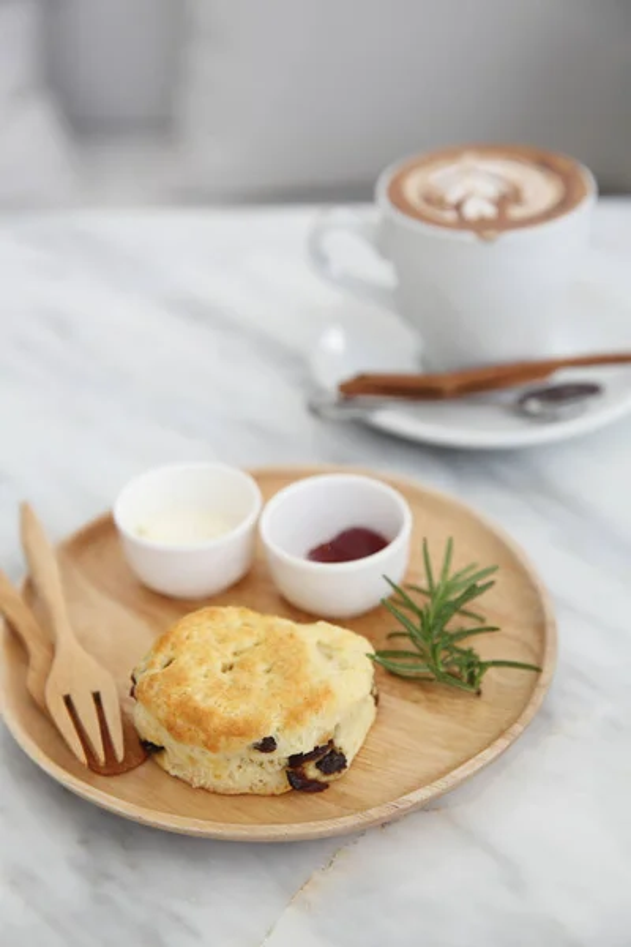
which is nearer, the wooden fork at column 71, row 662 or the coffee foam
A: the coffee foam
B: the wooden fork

B

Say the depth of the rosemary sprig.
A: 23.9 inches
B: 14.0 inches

A

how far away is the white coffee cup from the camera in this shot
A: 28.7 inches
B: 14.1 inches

A

